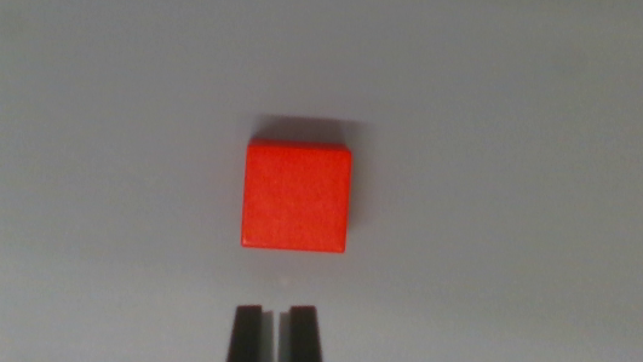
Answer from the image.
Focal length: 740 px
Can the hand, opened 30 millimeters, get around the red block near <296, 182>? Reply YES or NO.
NO
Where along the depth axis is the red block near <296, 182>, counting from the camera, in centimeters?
~30.9 centimeters
